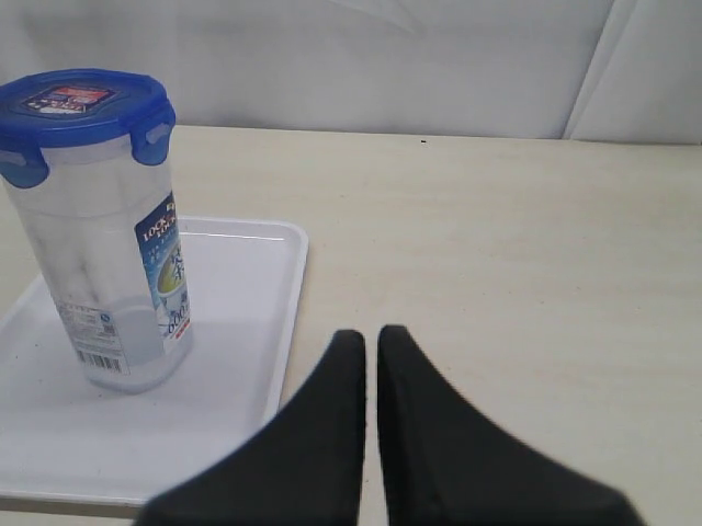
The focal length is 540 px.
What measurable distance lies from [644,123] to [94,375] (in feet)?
2.16

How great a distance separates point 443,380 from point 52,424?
0.31 meters

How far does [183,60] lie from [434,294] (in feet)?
1.43

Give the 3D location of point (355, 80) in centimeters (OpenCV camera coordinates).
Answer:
(0.7, -19.3, 65.9)

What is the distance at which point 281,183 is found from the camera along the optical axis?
57.3 cm

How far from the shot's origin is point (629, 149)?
2.242 ft

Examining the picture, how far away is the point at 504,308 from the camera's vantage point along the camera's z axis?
1.391 ft

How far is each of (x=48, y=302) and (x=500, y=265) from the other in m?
0.36

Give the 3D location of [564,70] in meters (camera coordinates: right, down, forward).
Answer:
(0.251, -0.198, 0.638)

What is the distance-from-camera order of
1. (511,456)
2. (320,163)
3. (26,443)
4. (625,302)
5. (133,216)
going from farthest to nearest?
(320,163), (625,302), (26,443), (133,216), (511,456)

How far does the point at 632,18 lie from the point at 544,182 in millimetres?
200

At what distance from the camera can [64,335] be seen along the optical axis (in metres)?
0.38

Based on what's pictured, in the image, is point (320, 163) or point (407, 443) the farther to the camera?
point (320, 163)

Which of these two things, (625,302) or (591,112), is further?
(591,112)

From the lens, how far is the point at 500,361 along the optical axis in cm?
37.8

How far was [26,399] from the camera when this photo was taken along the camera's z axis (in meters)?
0.33

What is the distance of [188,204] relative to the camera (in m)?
0.53

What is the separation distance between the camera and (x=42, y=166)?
233 millimetres

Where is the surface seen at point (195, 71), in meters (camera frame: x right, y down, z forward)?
(-0.188, -0.205, 0.663)

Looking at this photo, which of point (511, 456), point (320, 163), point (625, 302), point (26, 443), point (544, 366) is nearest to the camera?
point (511, 456)

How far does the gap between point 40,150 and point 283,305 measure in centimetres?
22.2

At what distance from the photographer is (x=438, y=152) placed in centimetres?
65.2

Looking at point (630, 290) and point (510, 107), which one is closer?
point (630, 290)
